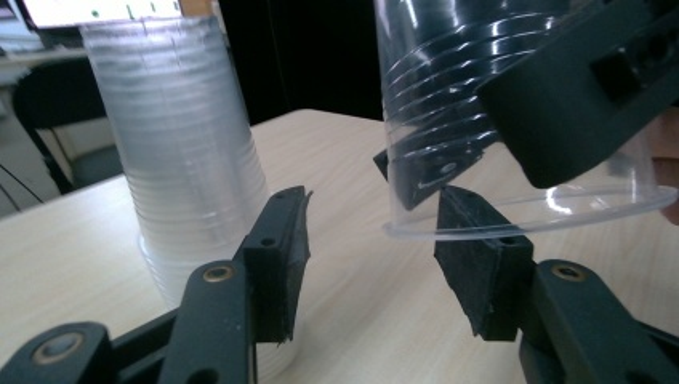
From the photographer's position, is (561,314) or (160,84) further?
(160,84)

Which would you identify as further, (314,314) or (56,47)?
(56,47)

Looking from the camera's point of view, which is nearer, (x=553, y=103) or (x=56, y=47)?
(x=553, y=103)

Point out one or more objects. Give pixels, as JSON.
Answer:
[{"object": "cup", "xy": [441, 90]}]

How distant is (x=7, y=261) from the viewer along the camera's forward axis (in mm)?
317

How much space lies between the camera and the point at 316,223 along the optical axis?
0.333 meters

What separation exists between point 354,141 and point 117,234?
31.6 cm

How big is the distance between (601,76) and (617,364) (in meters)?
0.052

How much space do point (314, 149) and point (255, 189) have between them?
338mm

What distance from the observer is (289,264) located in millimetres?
80

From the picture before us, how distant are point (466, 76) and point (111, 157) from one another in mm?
1365

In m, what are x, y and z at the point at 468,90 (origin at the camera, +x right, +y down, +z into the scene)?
(0.031, -0.025, 0.084)

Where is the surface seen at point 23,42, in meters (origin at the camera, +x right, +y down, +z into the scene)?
(-1.341, -0.636, 1.466)

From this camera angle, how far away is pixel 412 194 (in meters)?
0.099

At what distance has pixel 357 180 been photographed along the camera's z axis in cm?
40.5

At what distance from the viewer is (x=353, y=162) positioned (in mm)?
447

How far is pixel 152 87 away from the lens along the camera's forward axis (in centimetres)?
12.9

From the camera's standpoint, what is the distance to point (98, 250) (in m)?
0.321
